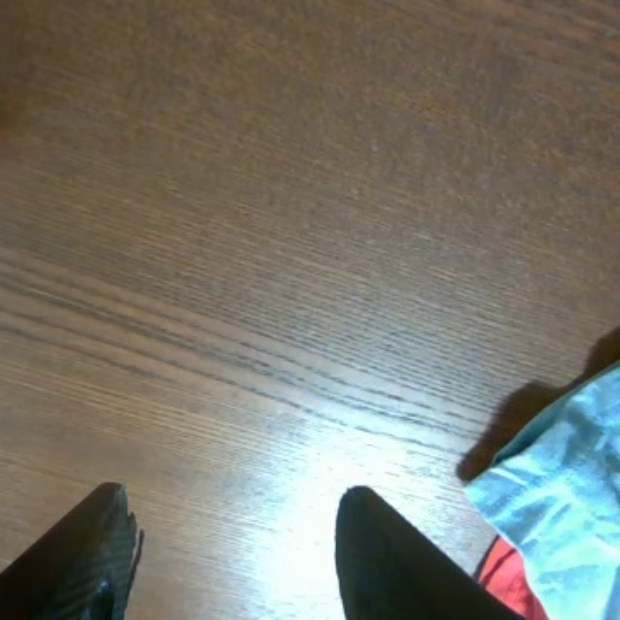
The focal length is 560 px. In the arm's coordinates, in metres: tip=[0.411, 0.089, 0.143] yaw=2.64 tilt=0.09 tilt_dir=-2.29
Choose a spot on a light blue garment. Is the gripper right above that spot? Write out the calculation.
Light blue garment: pixel (595, 496)
Where the gripper would land: (227, 272)
Gap right in the image ≈ 0.162 m
Gap up in the image ≈ -0.093 m
Image right, in the arm's axes = (cos(yaw), sin(yaw)) = (cos(2.64), sin(2.64)) = (-0.877, 0.481)
Image up, in the arm's axes = (-sin(yaw), cos(yaw)) = (-0.481, -0.877)
Move = gap right × image right + gap up × image up = 0.162 × (-0.877, 0.481) + (-0.093) × (-0.481, -0.877) = (-0.097, 0.159) m
Target = tip + move = (0.411, 0.089) + (-0.097, 0.159) = (0.314, 0.248) m
Distance to move = √((-0.097)² + 0.159²) = 0.186 m
Lined up (within 0.02 m)? 0.186 ≥ 0.02, so no
